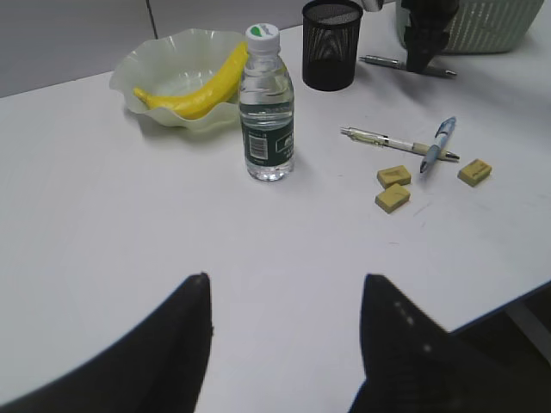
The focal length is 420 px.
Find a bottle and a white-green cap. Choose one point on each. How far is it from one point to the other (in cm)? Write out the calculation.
Bottle: at (267, 96), depth: about 41.5 cm
White-green cap: at (263, 34), depth: about 38.4 cm
Gap in the image plane: about 4.9 cm
Depth gap = 41.5 - 38.4 = 3.1 cm
Total distance = sqrt(gap in the image plane^2 + depth gap^2) = sqrt(4.9^2 + 3.1^2) = 5.8 cm
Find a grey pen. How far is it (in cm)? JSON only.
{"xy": [358, 135], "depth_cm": 53.6}
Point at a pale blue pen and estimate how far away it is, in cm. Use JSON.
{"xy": [446, 128], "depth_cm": 52.3}
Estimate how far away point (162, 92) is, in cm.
62.4
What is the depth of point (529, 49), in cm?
67.3
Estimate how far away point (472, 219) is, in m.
0.445
